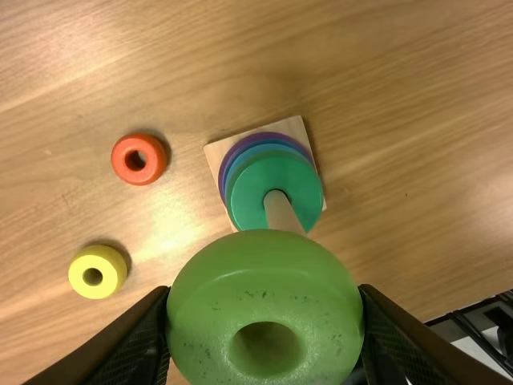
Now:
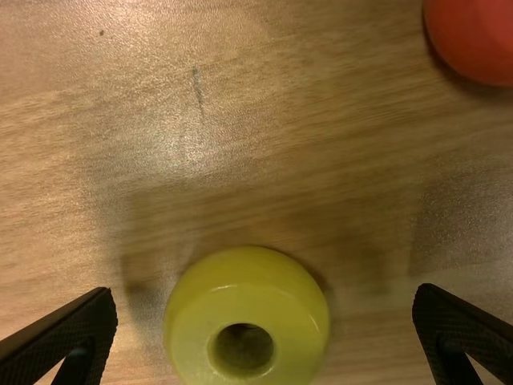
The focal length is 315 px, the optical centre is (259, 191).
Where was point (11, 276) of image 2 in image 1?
[19, 272]
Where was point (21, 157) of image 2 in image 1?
[16, 231]
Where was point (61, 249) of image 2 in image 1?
[34, 259]
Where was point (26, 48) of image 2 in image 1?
[12, 199]
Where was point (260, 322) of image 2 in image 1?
[94, 265]
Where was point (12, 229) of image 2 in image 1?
[17, 255]
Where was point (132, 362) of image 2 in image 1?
[68, 297]
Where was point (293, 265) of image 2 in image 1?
[107, 248]
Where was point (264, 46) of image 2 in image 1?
[81, 185]
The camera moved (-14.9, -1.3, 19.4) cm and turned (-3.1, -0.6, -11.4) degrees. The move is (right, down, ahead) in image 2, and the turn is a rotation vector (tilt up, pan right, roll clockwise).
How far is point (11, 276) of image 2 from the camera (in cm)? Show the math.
Same point in image 1: (19, 272)
Lens distortion: small
Without the rotation = (19, 272) rotated by (3.1, 0.6, 11.4) degrees = (17, 206)
Shift in y = 206 − 276 = -70 px
Pixels from centre = 206 − 191 = 15 px
Depth = (focal length × move down − pixels from centre × move ahead) / shift = (315 × (-1.3) − 15 × 19.4) / (-70) = (-409.5 − 291) / (-70) = -700.5 / (-70) = 10.0 cm
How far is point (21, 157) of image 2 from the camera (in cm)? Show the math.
Same point in image 1: (16, 231)
Lens distortion: small
Without the rotation = (16, 231) rotated by (3.1, 0.6, 11.4) degrees = (20, 166)
Shift in y = 166 − 157 = 9 px, too small to triangulate
Depth ≈ 8.9 cm
